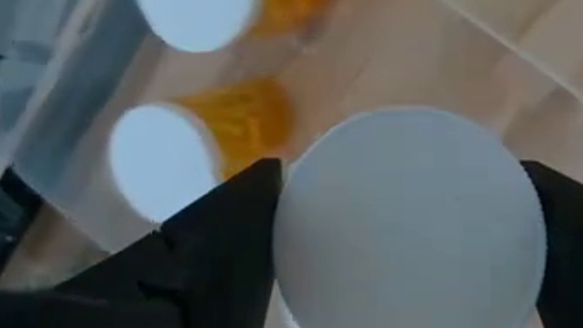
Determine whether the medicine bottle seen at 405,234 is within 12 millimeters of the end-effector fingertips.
No
